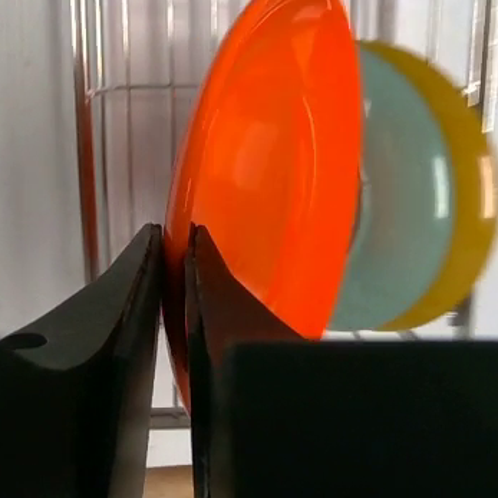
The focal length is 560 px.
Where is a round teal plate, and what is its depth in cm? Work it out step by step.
Pixel: (402, 237)
Edge pixels: (385, 324), (411, 84)
Size in pixels = √((411 - 385)² + (324 - 84)²) = 241 px
Real size ≈ 11.1 cm
Distance = focal length × real size / size in pixels = 560 × 11.1 / 241 = 25.8 cm
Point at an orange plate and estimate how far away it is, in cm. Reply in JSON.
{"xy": [267, 160], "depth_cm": 18.4}
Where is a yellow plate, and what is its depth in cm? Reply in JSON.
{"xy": [468, 145], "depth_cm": 23.6}
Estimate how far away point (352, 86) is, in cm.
19.6
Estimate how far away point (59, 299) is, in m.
0.397
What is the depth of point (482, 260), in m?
0.242
